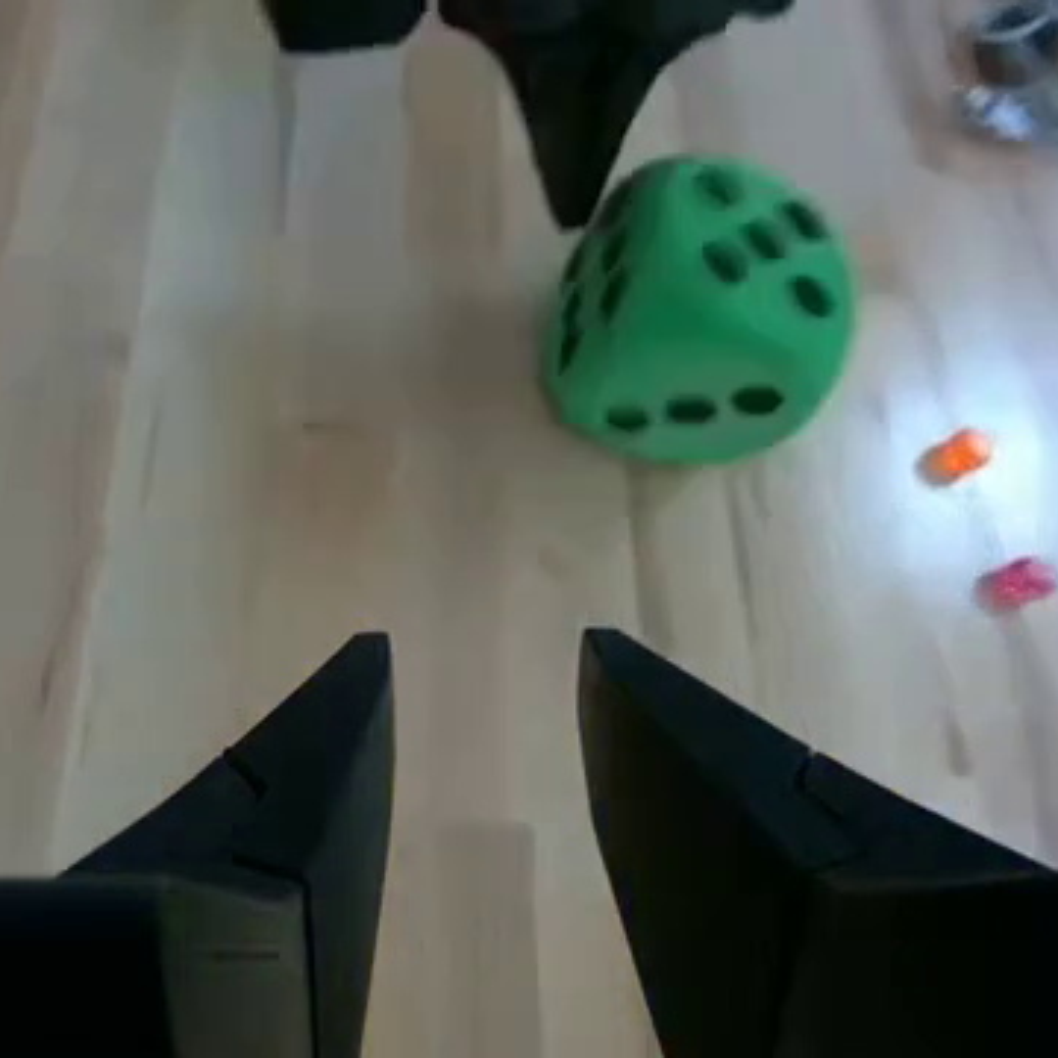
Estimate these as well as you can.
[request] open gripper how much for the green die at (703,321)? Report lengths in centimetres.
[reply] 9.6 cm
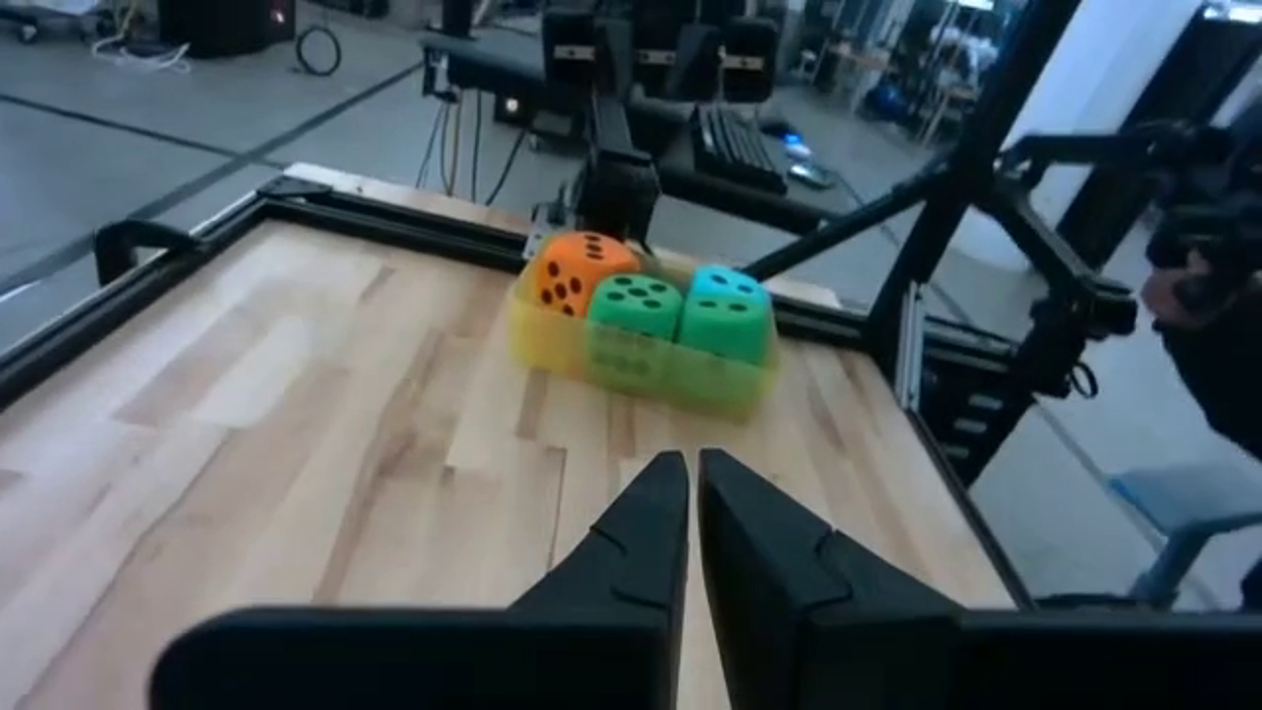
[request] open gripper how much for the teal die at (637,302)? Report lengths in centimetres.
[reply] 7.3 cm
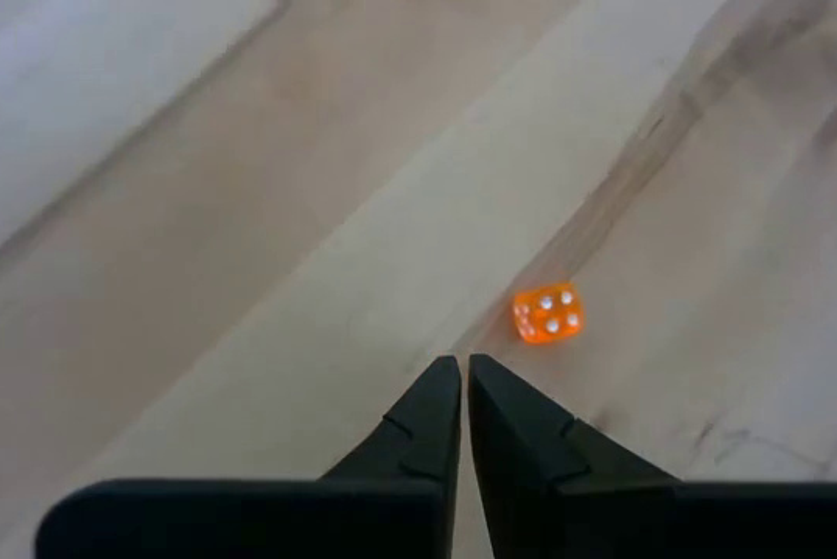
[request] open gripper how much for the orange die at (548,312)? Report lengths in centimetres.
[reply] 1.9 cm
